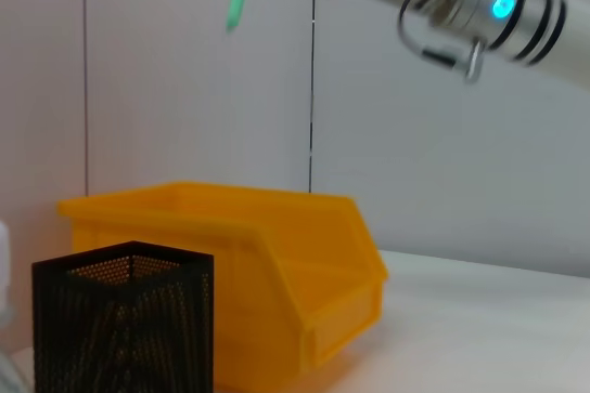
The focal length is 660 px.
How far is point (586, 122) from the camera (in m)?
0.787
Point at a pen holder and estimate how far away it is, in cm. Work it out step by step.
Location: (119, 326)
Opposite edges: (34, 324), (213, 324)
Apparent span = 213 - 34 = 179 px
True span ≈ 9.5 cm
Depth = focal length · true span / apparent span = 660 · 9.5 / 179 = 35.0 cm
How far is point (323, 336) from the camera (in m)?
0.438
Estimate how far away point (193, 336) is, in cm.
37.2
